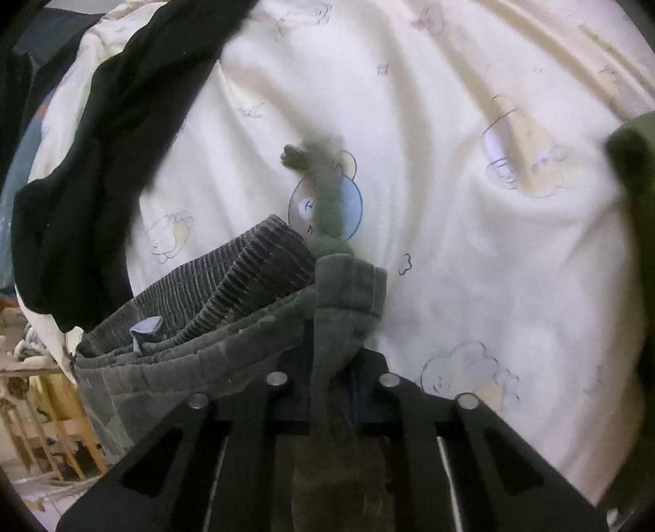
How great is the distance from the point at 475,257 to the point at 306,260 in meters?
0.08

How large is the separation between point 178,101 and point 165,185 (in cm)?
8.7

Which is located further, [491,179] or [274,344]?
[274,344]

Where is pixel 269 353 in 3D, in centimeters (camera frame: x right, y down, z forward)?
(-2.8, 4.2, 11.8)

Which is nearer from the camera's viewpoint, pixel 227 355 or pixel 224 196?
pixel 227 355

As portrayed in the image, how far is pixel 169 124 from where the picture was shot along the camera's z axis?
7.17 inches

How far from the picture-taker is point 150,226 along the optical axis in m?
0.18

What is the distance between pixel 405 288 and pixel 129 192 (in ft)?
0.81

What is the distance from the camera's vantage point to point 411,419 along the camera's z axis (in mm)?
62

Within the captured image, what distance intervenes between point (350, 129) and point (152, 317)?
0.583ft

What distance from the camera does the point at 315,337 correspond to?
98mm

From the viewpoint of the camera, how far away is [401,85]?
0.11 metres

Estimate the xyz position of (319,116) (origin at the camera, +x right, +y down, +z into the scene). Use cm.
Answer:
(-0.5, -8.4, 12.6)

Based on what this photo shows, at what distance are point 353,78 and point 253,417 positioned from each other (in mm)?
164

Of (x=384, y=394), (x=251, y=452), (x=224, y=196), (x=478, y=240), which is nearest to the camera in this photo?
(x=251, y=452)

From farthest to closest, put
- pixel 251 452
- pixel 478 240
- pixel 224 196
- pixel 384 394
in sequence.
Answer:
pixel 224 196
pixel 478 240
pixel 384 394
pixel 251 452

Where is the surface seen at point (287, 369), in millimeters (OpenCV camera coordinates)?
(-15, 38, 88)

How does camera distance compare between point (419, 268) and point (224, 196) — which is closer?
point (419, 268)

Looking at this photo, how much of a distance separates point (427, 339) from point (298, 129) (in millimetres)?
129

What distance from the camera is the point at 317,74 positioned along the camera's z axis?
12.7cm

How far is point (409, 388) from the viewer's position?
0.247 ft

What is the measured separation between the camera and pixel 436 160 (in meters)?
0.10

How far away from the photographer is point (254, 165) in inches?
5.70
